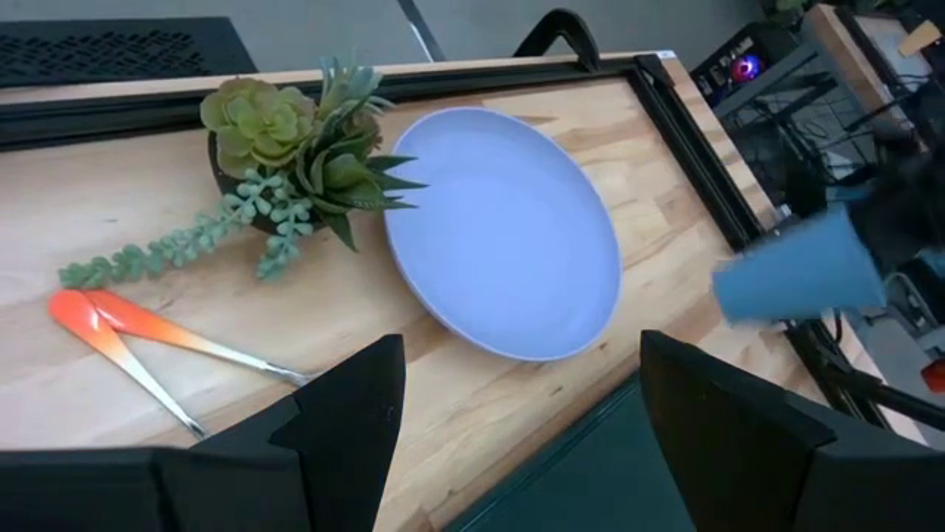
**Question:** Along the direction of approach, how far does the trailing sprig @ (x=163, y=243) lie ahead of the tips, in cm? Reply in plain English.
**Answer:** The along-axis distance from the fingertips to the trailing sprig @ (x=163, y=243) works out to 19.3 centimetres.

**Question:** State the lateral offset of the trailing sprig @ (x=163, y=243) with respect to the gripper tips. In cm, please. Reply in plain English.
**Answer:** Lining my fingers up with the trailing sprig @ (x=163, y=243) takes a sideways move of 21.1 centimetres to the left.

